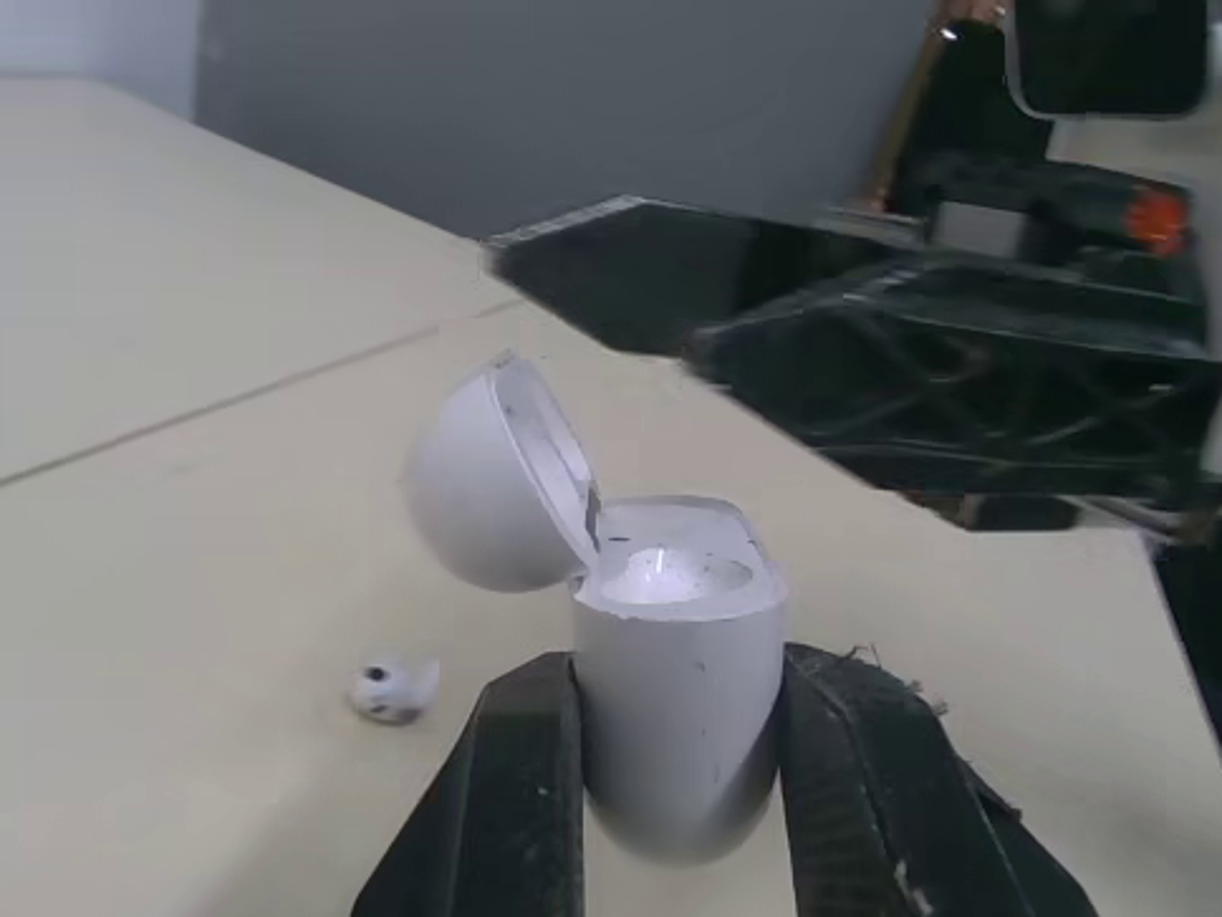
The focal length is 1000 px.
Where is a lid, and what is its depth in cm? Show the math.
Location: (503, 498)
Edge pixels: (452, 394), (547, 584)
Span in pixels = √((547 - 452)² + (584 - 394)²) = 212 px
Physical span ≈ 2.0 cm
Depth = focal length × physical span / span in pixels = 1000 × 2.0 / 212 = 9.4 cm
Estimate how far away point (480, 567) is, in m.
0.094
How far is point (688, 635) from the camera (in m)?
0.082
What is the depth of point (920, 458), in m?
0.117
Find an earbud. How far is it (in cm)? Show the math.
Location: (390, 690)
Edge pixels: (352, 687), (435, 695)
Span in pixels = √((435 - 352)² + (695 - 687)²) = 83 px
Physical span ≈ 2.1 cm
Depth = focal length × physical span / span in pixels = 1000 × 2.1 / 83 = 25.3 cm
